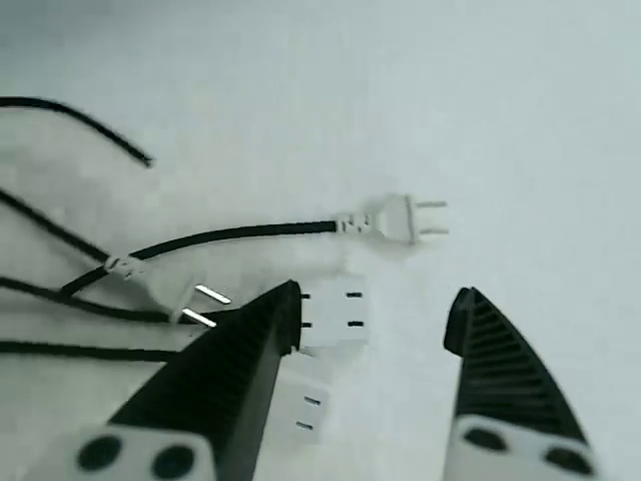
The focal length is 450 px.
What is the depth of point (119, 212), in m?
0.22
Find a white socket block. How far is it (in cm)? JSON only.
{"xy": [336, 314], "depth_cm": 19.4}
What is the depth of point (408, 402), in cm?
20.9
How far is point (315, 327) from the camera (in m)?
0.19
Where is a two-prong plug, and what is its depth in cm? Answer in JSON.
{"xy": [401, 219], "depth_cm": 21.4}
